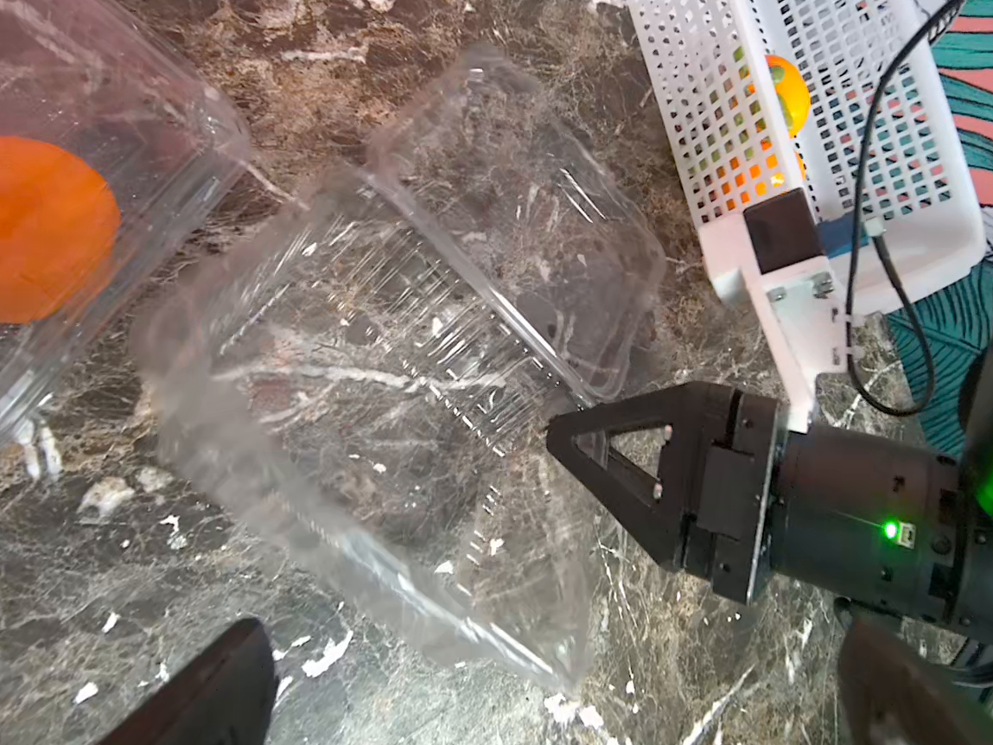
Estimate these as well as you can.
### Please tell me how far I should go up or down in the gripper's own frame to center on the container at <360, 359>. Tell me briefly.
It's 5.1 centimeters down.

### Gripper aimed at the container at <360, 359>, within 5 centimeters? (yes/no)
No

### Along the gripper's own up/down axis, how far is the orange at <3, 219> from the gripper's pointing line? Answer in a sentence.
Aligning the fingers with the orange at <3, 219>, as seen in the wrist camera, takes a vertical move of 3.5 centimeters up.

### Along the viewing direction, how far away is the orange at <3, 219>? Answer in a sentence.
The distance between the camera and the orange at <3, 219> comes out to 17.2 centimeters.

